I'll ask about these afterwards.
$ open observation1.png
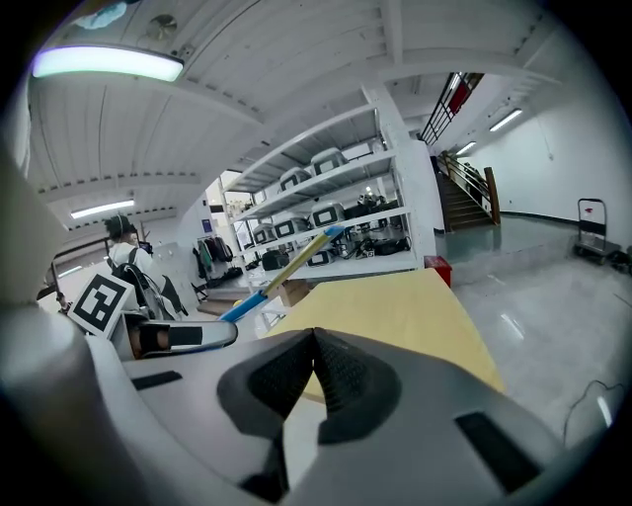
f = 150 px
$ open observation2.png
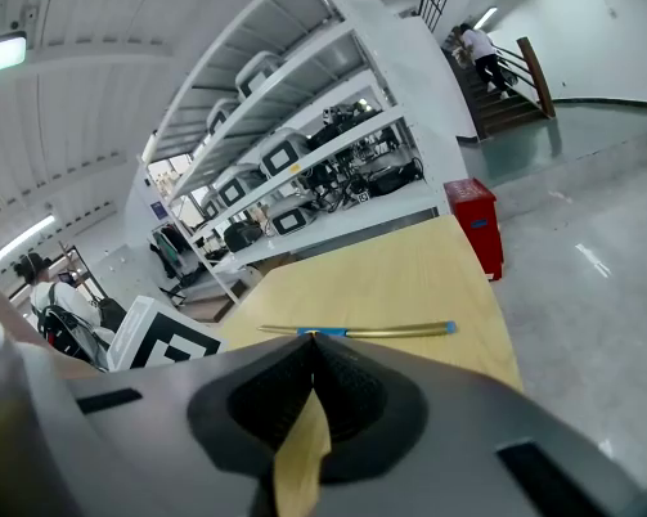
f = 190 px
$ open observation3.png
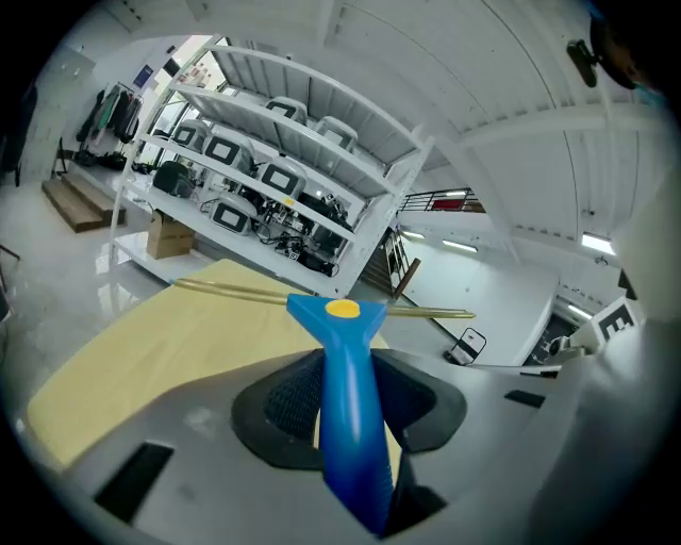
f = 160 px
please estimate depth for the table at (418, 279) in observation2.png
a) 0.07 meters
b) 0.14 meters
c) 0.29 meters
c) 0.29 meters

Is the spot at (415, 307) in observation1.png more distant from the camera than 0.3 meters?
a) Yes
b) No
a) Yes

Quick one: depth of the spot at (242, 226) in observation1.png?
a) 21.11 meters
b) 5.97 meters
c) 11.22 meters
b) 5.97 meters

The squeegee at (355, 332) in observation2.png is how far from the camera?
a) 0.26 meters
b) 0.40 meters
a) 0.26 meters

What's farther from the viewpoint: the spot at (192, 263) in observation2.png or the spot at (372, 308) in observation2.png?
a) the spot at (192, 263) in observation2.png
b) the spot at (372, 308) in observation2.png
a) the spot at (192, 263) in observation2.png

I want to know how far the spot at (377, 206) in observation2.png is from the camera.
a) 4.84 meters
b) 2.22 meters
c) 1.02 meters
c) 1.02 meters

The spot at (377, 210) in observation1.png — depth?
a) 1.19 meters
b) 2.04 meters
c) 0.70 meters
a) 1.19 meters

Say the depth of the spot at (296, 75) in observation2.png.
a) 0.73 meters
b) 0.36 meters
a) 0.73 meters

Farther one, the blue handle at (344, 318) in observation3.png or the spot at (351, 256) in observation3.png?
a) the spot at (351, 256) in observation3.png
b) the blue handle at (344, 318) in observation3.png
a) the spot at (351, 256) in observation3.png

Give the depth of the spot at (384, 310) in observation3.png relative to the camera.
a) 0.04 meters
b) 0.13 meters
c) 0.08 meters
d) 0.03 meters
b) 0.13 meters

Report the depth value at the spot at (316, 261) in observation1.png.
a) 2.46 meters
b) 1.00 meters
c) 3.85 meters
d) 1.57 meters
d) 1.57 meters

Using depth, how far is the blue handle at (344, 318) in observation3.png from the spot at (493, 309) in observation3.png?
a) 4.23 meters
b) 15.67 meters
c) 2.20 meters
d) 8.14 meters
a) 4.23 meters

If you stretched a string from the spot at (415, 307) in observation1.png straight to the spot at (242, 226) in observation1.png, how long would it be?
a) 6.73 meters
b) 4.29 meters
a) 6.73 meters

